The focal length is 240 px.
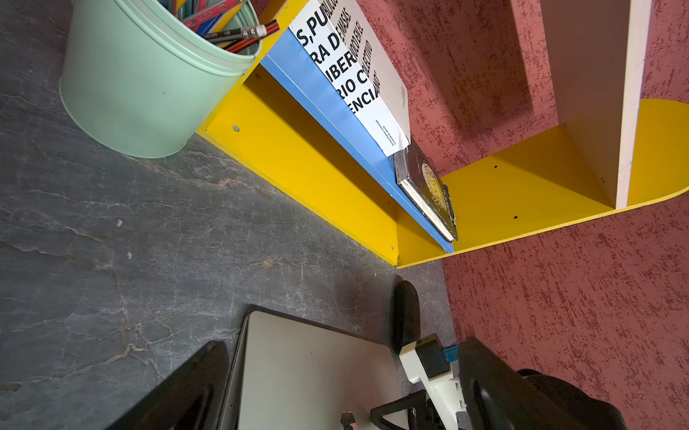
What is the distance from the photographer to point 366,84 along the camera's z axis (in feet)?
1.014

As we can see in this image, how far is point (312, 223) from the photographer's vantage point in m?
0.421

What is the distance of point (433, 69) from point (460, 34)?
0.221 ft

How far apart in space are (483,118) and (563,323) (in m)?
0.583

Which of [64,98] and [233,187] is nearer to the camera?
[64,98]

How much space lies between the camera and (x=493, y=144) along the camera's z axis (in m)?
0.632

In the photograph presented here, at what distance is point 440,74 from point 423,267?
499 mm

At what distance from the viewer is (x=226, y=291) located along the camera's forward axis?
275mm

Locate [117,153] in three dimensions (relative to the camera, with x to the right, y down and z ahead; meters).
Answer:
(-0.218, -0.055, 0.235)

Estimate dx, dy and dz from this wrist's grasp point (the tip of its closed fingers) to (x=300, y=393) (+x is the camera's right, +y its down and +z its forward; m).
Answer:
(-0.051, 0.157, 0.202)

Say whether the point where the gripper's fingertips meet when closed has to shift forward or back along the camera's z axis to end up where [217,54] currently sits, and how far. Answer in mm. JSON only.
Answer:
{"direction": "forward", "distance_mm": 76}

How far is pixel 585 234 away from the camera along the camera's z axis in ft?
2.370

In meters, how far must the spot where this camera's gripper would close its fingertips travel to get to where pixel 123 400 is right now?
0.212

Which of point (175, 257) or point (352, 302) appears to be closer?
point (175, 257)

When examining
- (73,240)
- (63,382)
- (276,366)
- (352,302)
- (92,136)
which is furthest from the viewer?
(352,302)

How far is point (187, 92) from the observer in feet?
0.636

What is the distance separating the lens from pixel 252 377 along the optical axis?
0.259 meters

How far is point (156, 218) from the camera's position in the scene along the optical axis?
24.4cm

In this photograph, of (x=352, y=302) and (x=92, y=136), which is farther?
(x=352, y=302)

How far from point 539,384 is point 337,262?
0.297 meters

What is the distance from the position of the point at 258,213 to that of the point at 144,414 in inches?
11.48

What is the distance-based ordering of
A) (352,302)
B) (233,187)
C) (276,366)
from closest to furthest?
(276,366) → (233,187) → (352,302)

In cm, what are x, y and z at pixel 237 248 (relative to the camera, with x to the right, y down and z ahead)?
(-12.9, 4.1, 30.0)

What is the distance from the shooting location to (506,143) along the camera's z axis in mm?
628

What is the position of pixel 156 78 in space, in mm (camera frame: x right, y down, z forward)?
(-136, -93, 177)

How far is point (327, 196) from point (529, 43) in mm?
455

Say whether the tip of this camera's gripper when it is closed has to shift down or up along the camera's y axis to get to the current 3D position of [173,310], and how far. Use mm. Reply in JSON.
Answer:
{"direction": "down", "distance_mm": 37}
